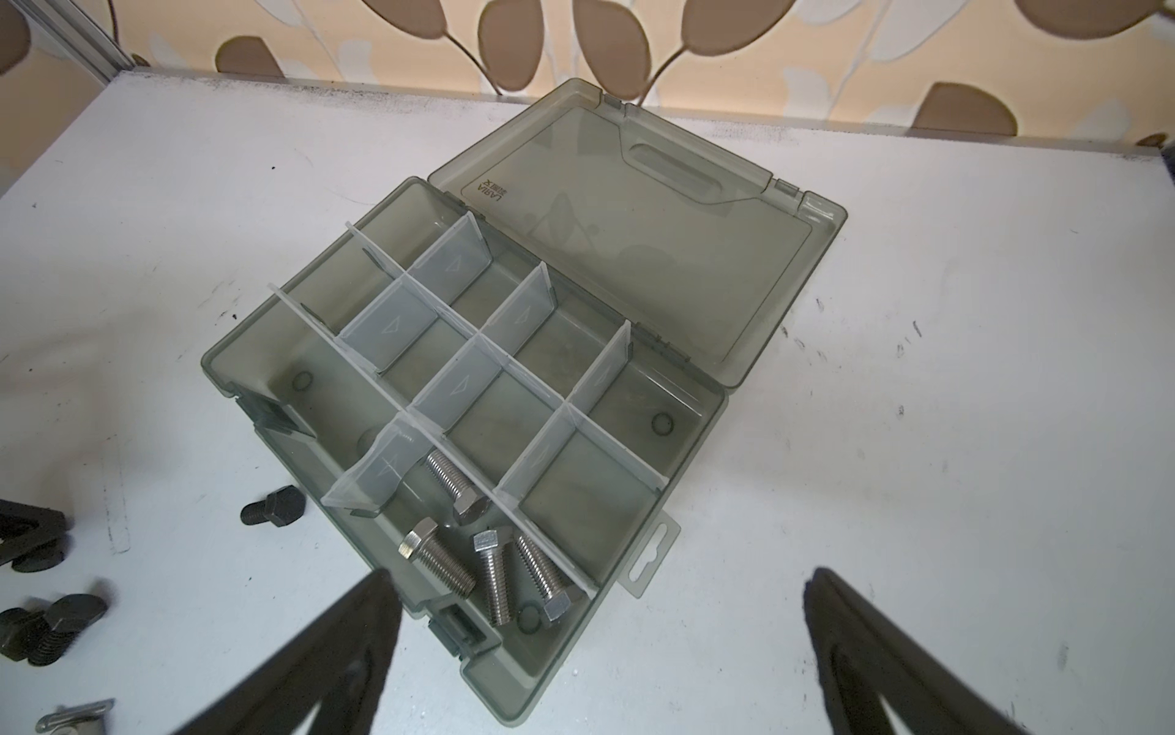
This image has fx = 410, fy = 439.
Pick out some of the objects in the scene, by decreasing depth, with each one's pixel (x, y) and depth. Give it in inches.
clear plastic organizer box: [539, 335], 12.7 in
black bolt: [284, 506], 10.6 in
black plastic part: [265, 412], 10.5 in
silver metal bolt: [469, 505], 10.0 in
silver metal bolt: [421, 543], 9.7 in
silver metal bolt: [489, 544], 9.6 in
silver metal bolt: [559, 595], 9.1 in
black plastic part: [456, 631], 8.4 in

